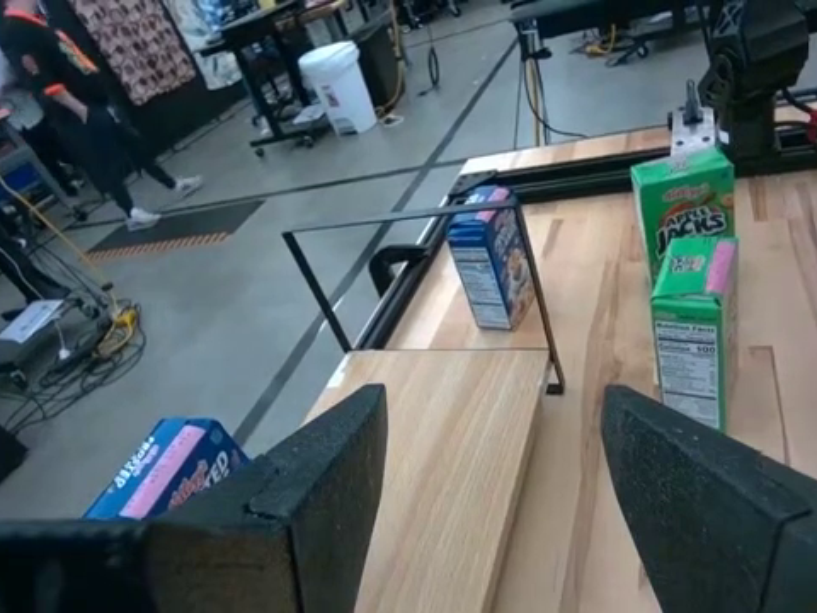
Gripper stays still; the green cereal box at [681, 181] moves. Left or right in the image to align?
left
Which way should someone move the blue cereal box at [189, 453] so it appears centred left-to-right in the photo, with the camera unchanged?
right
which way vertically in the image should the gripper go to move toward the blue cereal box at [189, 453], down or up?
down
If the green cereal box at [681, 181] were slid to the blue cereal box at [189, 453], which way would it move in the image, down or up?
down
